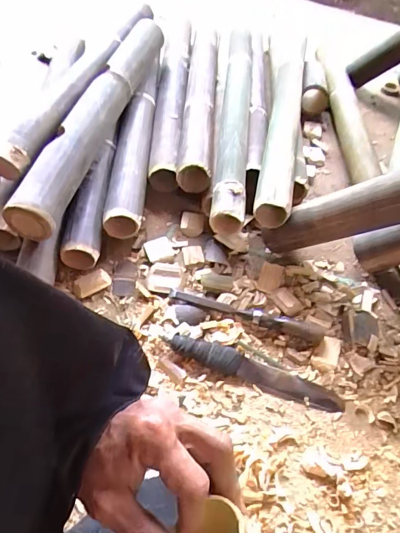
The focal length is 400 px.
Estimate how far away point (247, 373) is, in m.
0.572
